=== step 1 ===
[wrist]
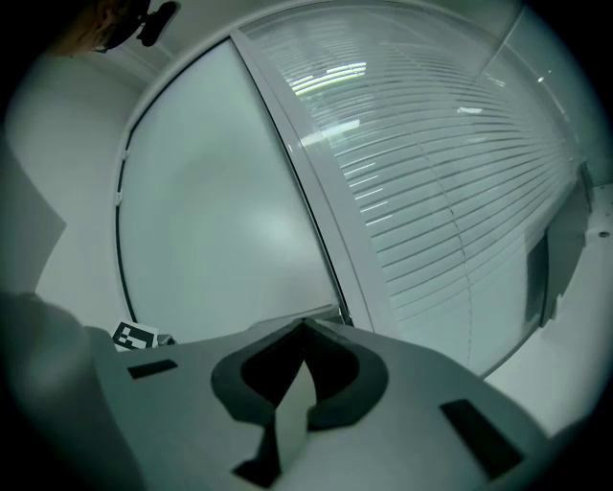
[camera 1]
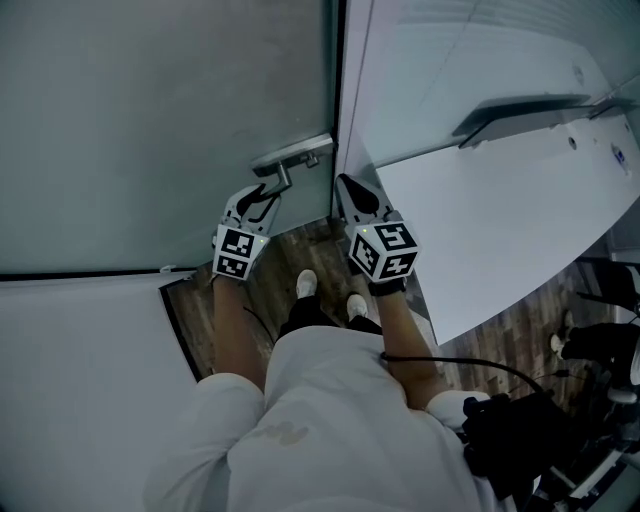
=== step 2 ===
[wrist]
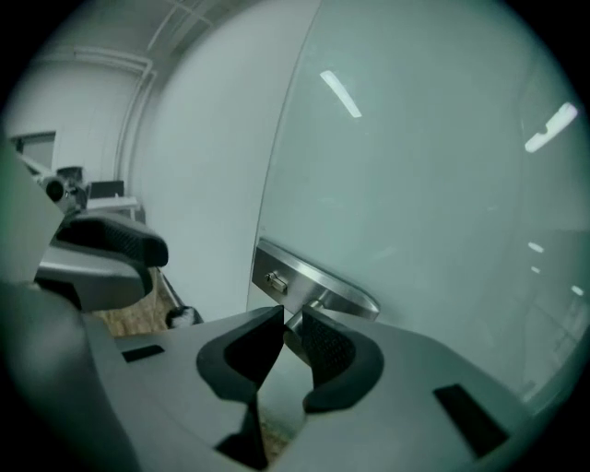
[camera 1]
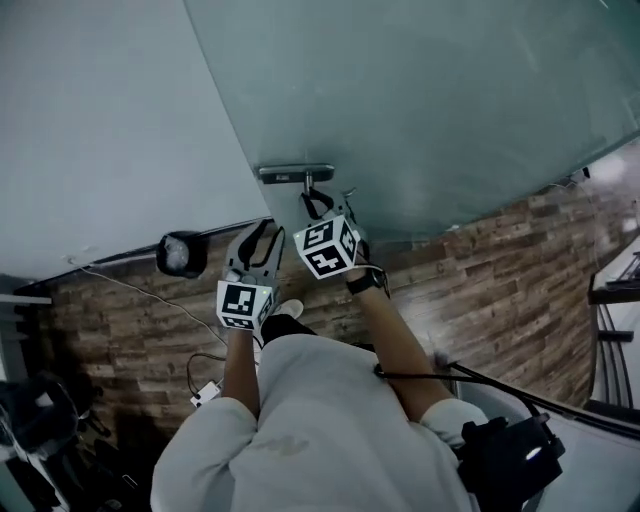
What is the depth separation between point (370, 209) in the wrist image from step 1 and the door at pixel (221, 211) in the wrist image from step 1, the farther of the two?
~5.6 cm

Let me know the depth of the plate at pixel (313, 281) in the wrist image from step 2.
~14.7 cm

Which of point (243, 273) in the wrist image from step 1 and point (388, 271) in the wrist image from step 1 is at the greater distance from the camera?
point (243, 273) in the wrist image from step 1

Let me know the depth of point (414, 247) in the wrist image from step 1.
~16.7 cm

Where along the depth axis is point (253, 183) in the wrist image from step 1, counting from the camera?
~21.6 cm

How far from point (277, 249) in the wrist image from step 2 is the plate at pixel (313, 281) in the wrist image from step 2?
~6.3 cm

